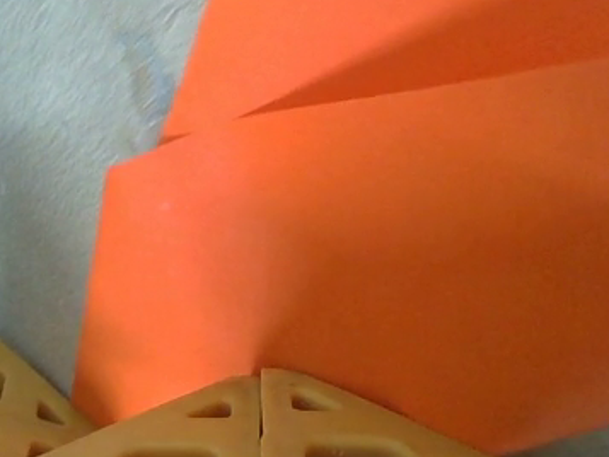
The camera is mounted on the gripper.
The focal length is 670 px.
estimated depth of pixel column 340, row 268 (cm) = 7.9
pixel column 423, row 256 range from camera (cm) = 7.3
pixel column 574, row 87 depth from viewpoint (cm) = 6.0
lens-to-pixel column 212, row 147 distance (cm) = 8.5
